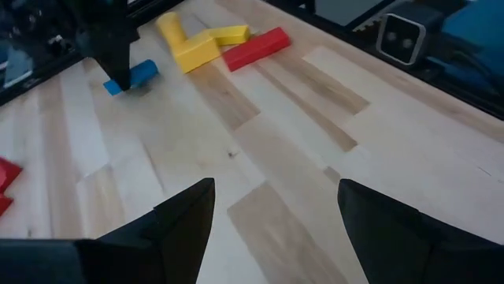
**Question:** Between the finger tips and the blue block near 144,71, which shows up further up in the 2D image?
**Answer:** the blue block near 144,71

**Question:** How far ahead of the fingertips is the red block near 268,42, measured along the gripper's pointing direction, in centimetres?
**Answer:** approx. 26.3 cm

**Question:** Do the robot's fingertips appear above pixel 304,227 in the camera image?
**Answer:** yes

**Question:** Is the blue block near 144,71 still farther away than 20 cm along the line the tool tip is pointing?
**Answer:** yes

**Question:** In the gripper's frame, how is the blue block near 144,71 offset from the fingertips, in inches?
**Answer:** 6.7 in to the left, then 1.2 in up, then 11.3 in forward

